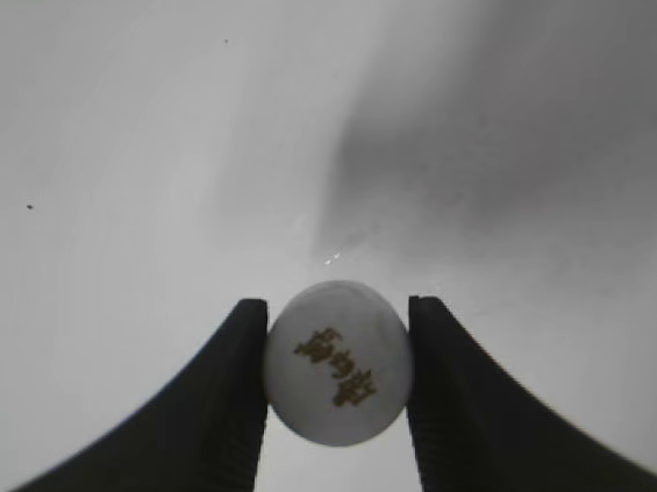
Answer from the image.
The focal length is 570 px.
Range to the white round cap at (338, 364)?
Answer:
99 mm
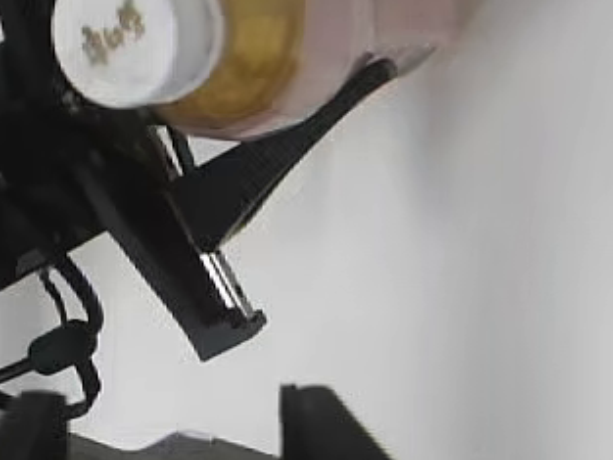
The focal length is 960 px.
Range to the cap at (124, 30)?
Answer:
195 mm
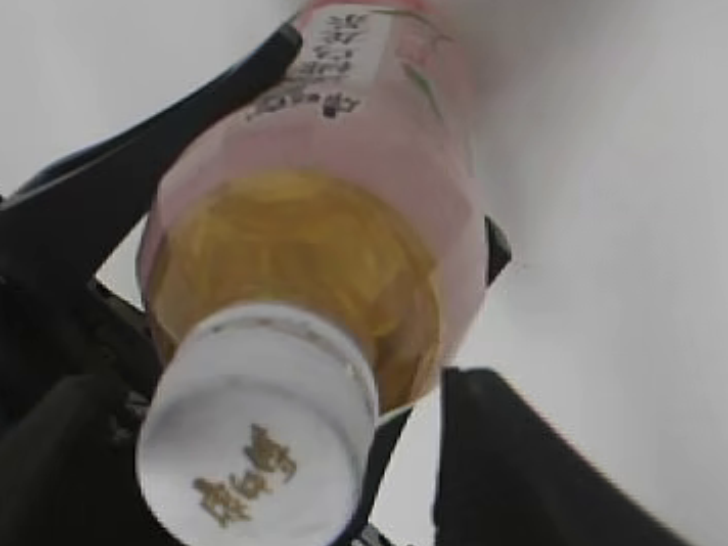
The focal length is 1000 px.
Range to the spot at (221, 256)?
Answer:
158 mm
